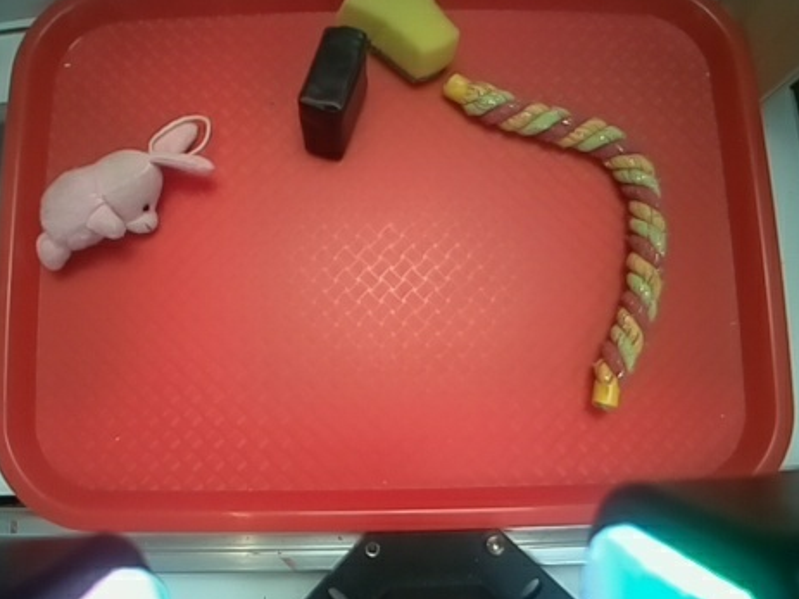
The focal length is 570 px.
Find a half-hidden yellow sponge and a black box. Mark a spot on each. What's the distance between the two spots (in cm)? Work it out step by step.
Half-hidden yellow sponge: at (401, 23), depth: about 27.7 cm
Black box: at (335, 94), depth: about 25.9 cm
Gap across the image: about 5.5 cm
Depth gap = 27.7 - 25.9 = 1.8 cm
Total distance = sqrt(gap across the image^2 + depth gap^2) = sqrt(5.5^2 + 1.8^2) = 5.8 cm
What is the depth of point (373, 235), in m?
0.295
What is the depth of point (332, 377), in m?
0.288
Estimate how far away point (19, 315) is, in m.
0.281
